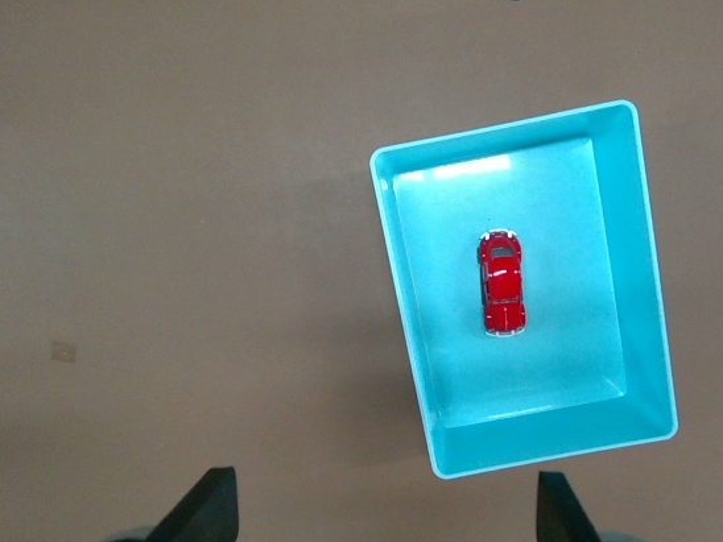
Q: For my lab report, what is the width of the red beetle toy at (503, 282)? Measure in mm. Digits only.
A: 41
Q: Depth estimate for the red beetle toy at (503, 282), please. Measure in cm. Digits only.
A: 53.0
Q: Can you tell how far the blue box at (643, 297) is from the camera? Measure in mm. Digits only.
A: 500
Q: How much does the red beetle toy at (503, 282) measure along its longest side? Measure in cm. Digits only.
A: 11.2
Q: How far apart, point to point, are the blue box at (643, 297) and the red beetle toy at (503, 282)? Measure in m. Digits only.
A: 0.137
